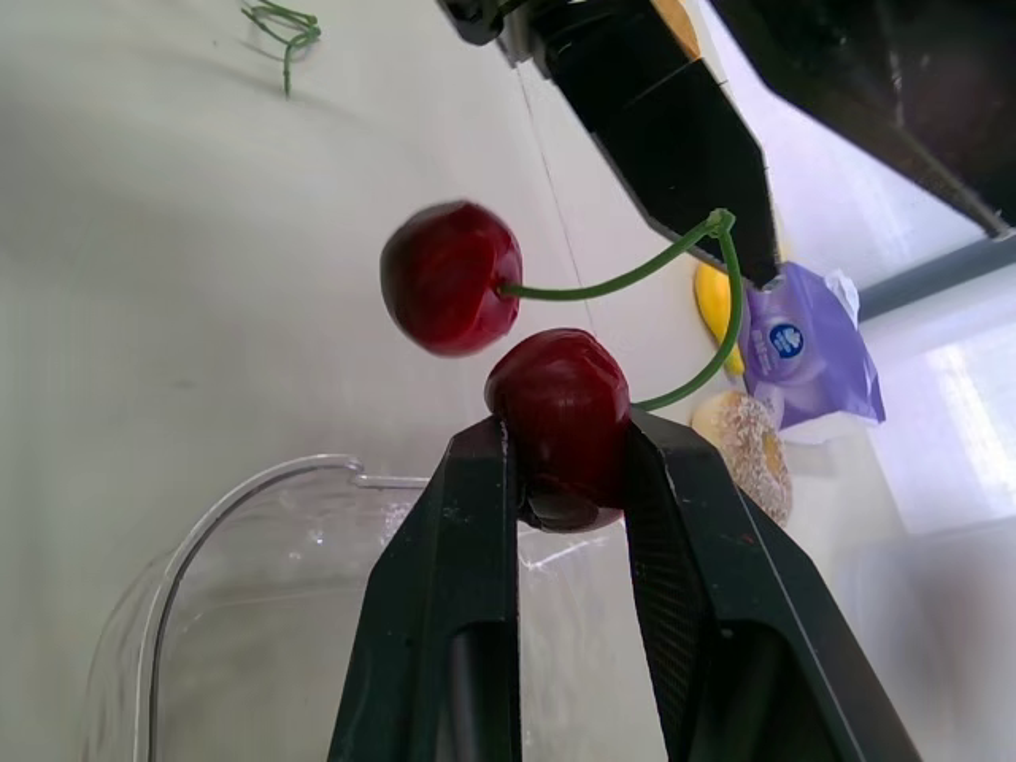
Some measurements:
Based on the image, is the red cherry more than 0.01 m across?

Yes.

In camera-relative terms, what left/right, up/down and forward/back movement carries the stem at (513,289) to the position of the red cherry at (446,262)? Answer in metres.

0.013 m to the left / 0.004 m up / 0.006 m back.

